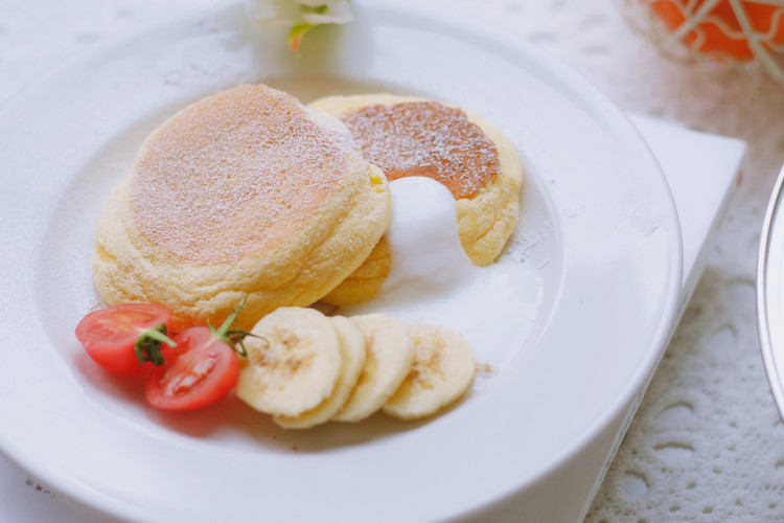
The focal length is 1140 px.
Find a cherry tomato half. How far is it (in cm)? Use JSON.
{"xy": [121, 334], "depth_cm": 38.3}
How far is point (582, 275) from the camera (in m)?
0.408
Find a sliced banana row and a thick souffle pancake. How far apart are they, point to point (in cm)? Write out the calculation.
Sliced banana row: at (350, 368), depth ≈ 36.4 cm
Thick souffle pancake: at (239, 209), depth ≈ 40.8 cm
Gap across the image ≈ 6.7 cm
Depth gap = 40.8 - 36.4 = 4.4 cm
Total distance = √(gap across the image² + depth gap²) = √(6.7² + 4.4²) = 8.0 cm
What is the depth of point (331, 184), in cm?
40.4
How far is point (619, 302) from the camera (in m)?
0.394
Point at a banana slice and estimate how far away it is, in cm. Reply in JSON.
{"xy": [344, 382], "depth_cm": 36.3}
